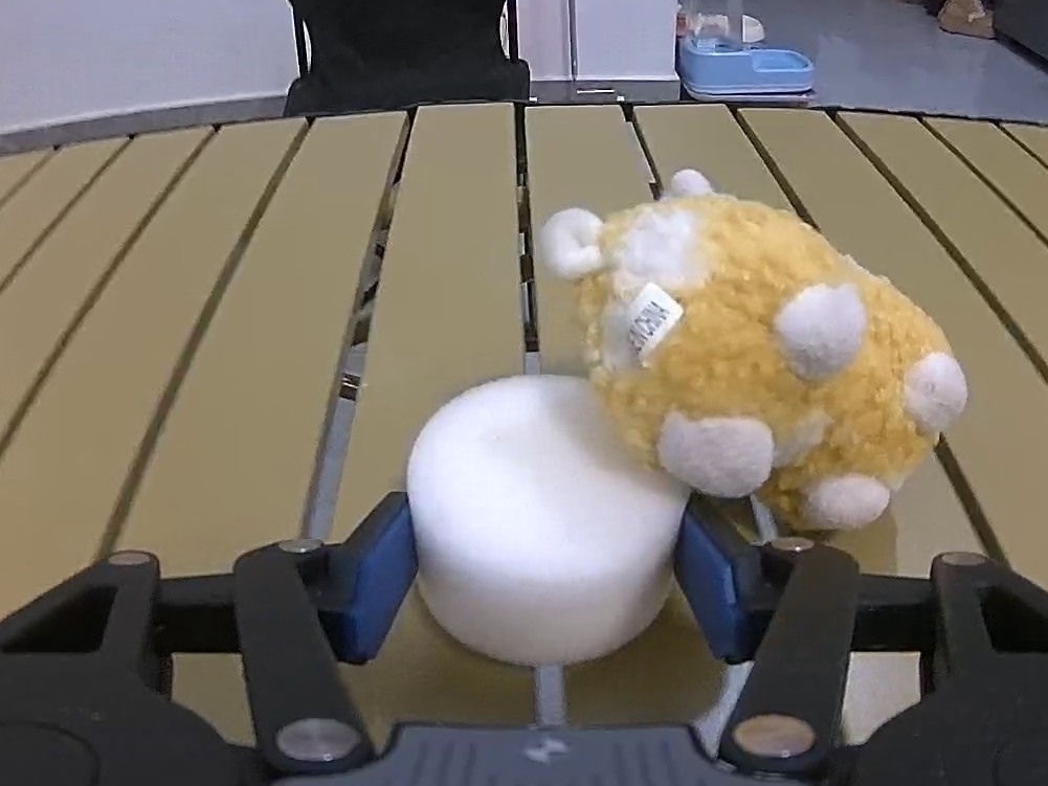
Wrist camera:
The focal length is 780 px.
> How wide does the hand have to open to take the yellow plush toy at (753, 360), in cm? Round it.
Approximately 5 centimetres.
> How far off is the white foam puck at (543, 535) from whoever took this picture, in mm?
Approximately 126 millimetres.
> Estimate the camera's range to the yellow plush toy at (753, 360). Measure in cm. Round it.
Approximately 13 centimetres.
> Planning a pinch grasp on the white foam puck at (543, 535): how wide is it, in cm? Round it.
Approximately 5 centimetres.
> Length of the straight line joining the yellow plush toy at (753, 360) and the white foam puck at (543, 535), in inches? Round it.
Approximately 2 inches.
